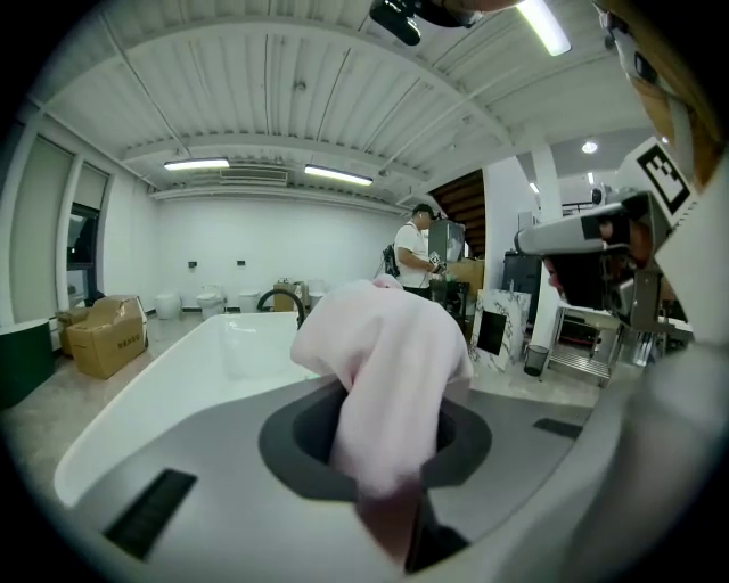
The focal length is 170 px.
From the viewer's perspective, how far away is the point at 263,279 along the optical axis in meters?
3.366

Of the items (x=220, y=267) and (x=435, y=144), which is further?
(x=220, y=267)

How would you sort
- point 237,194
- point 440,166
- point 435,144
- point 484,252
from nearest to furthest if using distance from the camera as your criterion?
point 435,144
point 440,166
point 237,194
point 484,252

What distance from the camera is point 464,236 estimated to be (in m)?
3.097

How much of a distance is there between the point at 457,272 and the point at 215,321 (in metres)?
2.900

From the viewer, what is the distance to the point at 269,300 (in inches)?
133.89

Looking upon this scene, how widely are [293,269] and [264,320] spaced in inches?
101.44

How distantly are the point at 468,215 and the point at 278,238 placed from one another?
4119 mm

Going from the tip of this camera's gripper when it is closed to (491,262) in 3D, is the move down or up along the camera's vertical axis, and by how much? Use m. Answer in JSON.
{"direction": "up", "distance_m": 0.444}

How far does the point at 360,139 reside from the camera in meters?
2.036

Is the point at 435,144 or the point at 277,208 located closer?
the point at 435,144

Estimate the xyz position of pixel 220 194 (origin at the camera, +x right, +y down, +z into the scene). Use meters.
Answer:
(-3.142, -2.034, 2.697)

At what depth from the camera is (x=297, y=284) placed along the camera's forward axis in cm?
328.0

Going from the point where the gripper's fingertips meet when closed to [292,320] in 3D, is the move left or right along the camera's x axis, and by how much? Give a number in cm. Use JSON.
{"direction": "left", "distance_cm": 64.1}

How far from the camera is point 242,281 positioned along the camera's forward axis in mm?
3179

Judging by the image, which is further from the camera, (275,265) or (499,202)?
(275,265)

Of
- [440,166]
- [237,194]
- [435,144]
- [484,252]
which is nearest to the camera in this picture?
[435,144]

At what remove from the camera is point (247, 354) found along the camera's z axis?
3.737 ft

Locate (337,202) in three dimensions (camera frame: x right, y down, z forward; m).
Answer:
(-0.705, -2.002, 3.642)

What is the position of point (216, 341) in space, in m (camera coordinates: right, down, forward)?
(-1.131, 0.383, 1.012)

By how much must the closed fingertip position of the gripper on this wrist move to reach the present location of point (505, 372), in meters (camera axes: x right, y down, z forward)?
(1.387, 0.799, 1.280)

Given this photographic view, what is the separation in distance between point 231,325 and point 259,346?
28.3 cm

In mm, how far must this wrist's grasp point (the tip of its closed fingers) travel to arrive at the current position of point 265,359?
1440

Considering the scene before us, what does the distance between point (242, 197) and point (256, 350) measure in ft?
11.560

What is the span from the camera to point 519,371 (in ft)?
4.483

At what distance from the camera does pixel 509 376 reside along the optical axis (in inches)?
52.17

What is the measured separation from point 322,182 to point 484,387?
4.375 meters
